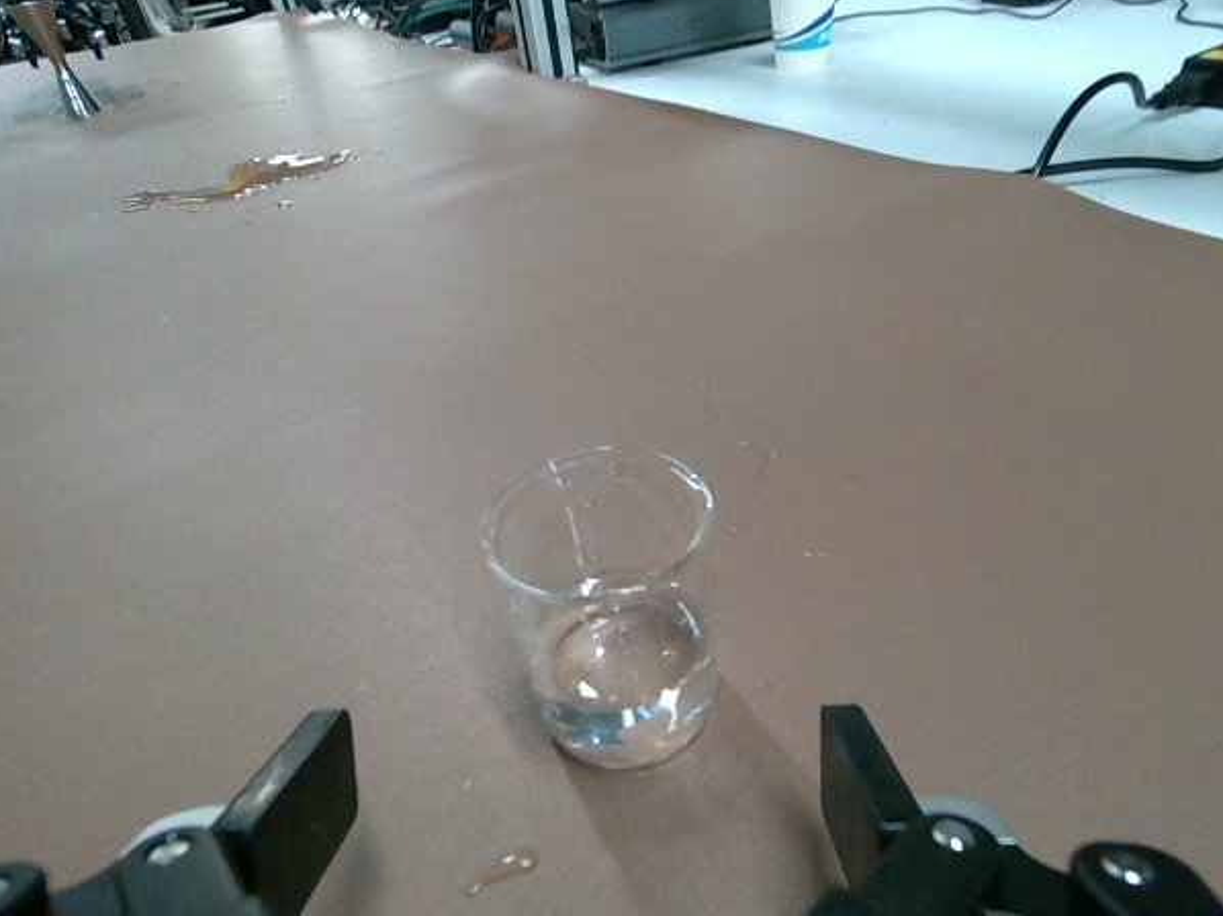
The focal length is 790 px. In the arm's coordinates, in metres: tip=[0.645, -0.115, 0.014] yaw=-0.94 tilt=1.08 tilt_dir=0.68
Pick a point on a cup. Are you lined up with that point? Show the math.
Cup: pixel (594, 538)
Going straight down, the gripper lands at: (607, 790)
Offset right in the picture ≈ -0.006 m
Offset up in the picture ≈ 0.082 m
Picture right, in the arm's axes = (cos(yaw), sin(yaw)) = (cos(-0.94), sin(-0.94)) = (0.590, -0.808)
Picture up, in the arm's axes = (-sin(yaw), cos(yaw)) = (0.808, 0.590)
Move = offset right × picture right + offset up × picture up = -0.006 × (0.590, -0.808) + 0.082 × (0.808, 0.590) = (0.063, 0.053) m
New position = tip + move = (0.645, -0.115) + (0.063, 0.053) = (0.708, -0.062) m
Length of the move = √(0.063² + 0.053²) = 0.082 m
Lined up (within 0.02 m)? 0.082 ≥ 0.02, so no
